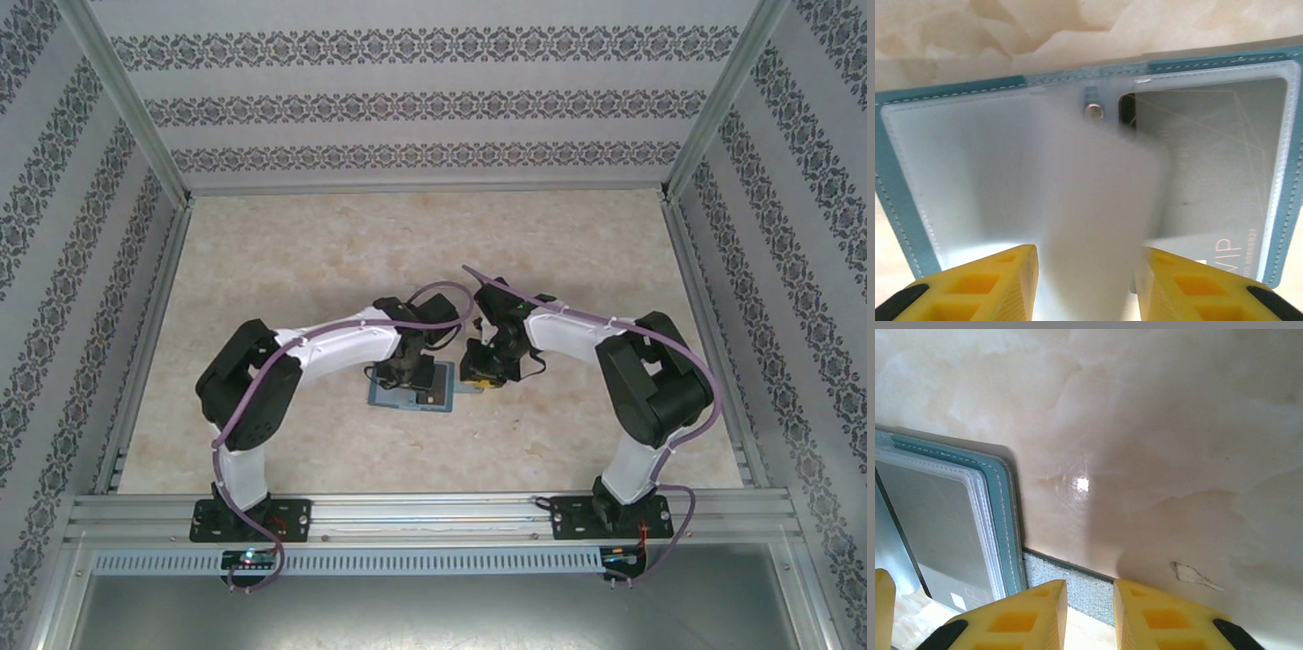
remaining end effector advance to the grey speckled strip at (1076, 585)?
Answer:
Looks like 0.9 cm.
